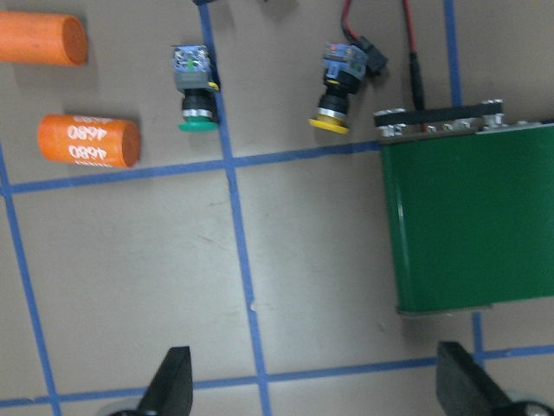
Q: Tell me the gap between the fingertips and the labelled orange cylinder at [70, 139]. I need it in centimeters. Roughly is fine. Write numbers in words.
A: thirty-two centimetres
